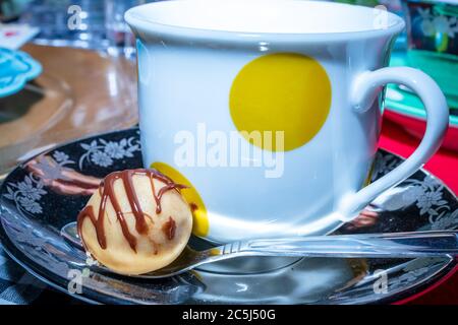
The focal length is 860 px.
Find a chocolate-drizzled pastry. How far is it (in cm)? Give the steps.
Location: (135, 221)
Endpoints: (81, 239), (188, 205)
Size in the image = √((188 - 81)² + (239 - 205)²) = 112 px
Physical size ≈ 3.3 cm
Distance from the camera = focal length · physical size / size in the image = 860 · 3.3 / 112 = 25.3 cm
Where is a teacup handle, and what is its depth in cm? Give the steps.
Location: (428, 140)
Endpoints: (353, 217), (416, 69)
Size in the image = √((416 - 353)² + (217 - 69)²) = 161 px
Physical size ≈ 4.7 cm
Distance from the camera = focal length · physical size / size in the image = 860 · 4.7 / 161 = 25.1 cm
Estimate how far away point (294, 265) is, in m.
0.268
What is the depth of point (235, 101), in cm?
24.5
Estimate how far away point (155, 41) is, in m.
0.249
